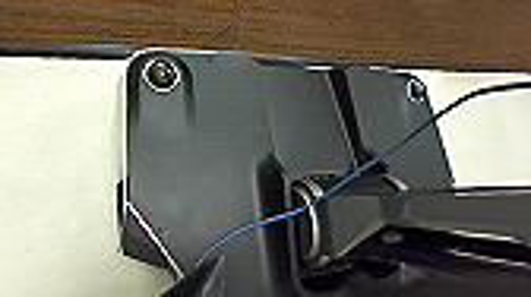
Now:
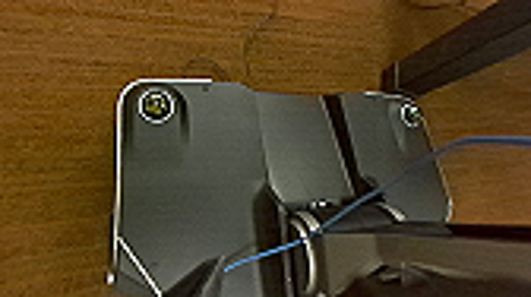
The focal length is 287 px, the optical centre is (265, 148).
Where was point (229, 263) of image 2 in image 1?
[235, 229]
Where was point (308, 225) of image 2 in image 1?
[312, 192]
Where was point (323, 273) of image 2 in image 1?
[327, 236]
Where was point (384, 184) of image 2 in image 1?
[387, 157]
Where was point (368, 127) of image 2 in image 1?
[372, 101]
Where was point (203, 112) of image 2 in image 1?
[209, 82]
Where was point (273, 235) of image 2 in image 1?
[278, 203]
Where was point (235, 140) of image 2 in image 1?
[240, 110]
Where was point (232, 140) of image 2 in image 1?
[237, 110]
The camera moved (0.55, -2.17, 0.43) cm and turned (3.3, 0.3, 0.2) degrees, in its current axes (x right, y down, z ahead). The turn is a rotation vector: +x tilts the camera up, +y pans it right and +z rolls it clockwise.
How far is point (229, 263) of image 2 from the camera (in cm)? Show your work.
Same point in image 1: (235, 229)
Lens distortion: small
With the camera's turn undone = (235, 229) rotated by (-3.3, -0.3, -0.2) degrees = (233, 247)
Disparity in y = 247 - 263 = -16 px
Pixels from centre = 247 - 148 = 99 px
Depth = (focal length · move down - pixels from centre · move ahead) / disparity = (287 · (-2.17) - 99 · 0.43) / (-16) = (-622.79 - 42.57) / (-16) = -665.36 / (-16) = 41.6 cm
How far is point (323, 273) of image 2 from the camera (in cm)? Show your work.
Same point in image 1: (327, 236)
Lens distortion: small
With the camera's turn undone = (327, 236) rotated by (-3.3, -0.3, -0.2) degrees = (327, 254)
Disparity in y = 254 - 273 = -19 px
Pixels from centre = 254 - 148 = 106 px
Depth = (focal length · move down - pixels from centre · move ahead) / disparity = (287 · (-2.17) - 106 · 0.43) / (-19) = (-622.79 - 45.58) / (-19) = -668.37 / (-19) = 35.2 cm
